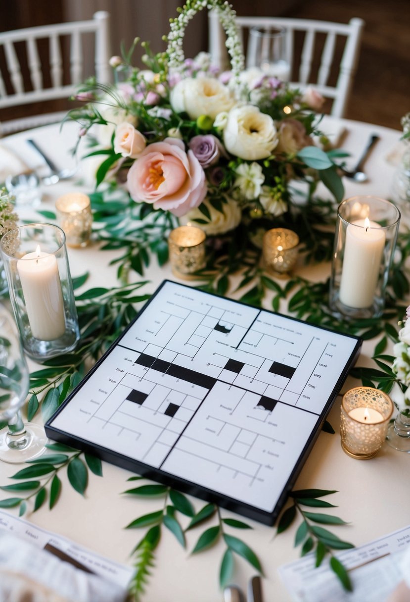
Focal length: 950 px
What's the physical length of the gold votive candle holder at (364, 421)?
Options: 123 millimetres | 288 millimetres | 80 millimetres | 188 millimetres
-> 80 millimetres
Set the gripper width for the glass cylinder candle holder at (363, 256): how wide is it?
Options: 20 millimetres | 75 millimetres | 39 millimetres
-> 75 millimetres
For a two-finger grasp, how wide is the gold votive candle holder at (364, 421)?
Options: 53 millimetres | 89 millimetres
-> 53 millimetres
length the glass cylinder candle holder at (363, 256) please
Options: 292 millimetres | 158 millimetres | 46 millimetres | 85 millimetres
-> 158 millimetres
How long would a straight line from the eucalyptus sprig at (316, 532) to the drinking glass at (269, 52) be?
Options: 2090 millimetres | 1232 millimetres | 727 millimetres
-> 1232 millimetres
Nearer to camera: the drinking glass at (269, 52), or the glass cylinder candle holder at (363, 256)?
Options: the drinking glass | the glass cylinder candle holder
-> the glass cylinder candle holder
